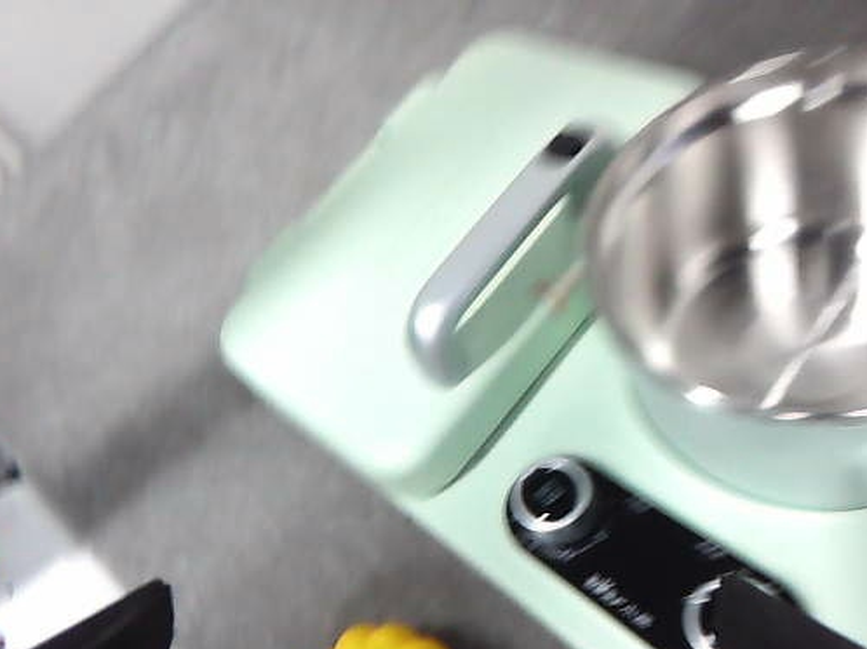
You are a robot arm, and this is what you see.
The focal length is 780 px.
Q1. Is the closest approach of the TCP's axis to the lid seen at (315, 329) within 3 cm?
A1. No

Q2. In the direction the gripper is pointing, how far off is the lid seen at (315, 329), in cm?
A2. Close to 28.1 cm.

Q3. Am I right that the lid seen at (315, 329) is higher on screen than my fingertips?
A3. Yes.

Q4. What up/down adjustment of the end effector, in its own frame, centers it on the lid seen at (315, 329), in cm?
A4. The gripper should go 3.1 cm down.

